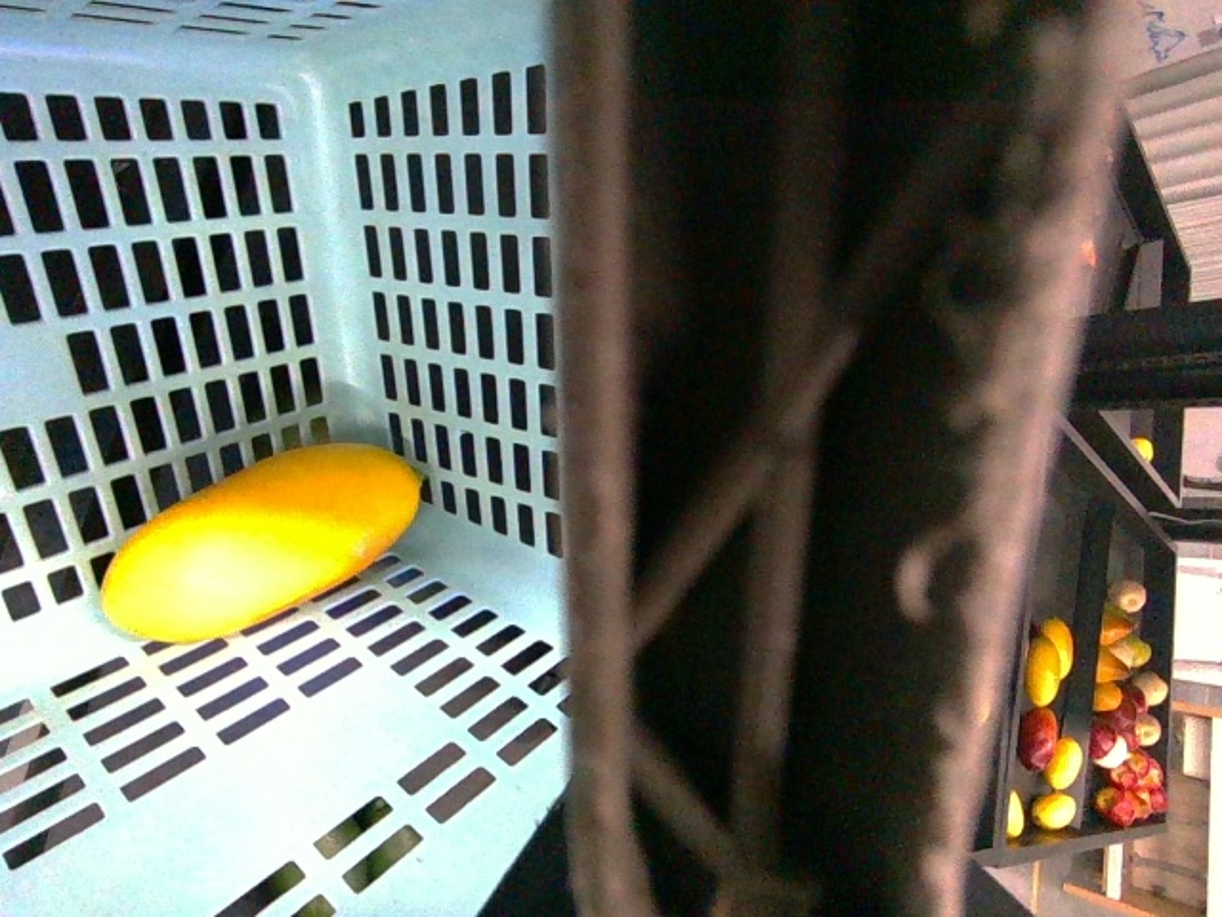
Q: For this image, determine the depth of the yellow-orange mango at column 258, row 539. Report lengths in cm. Number only.
A: 26.9
Q: How far should the jaws open to grab the yellow-orange mango at column 258, row 539? Report lengths in cm. Number only.
A: 5.3
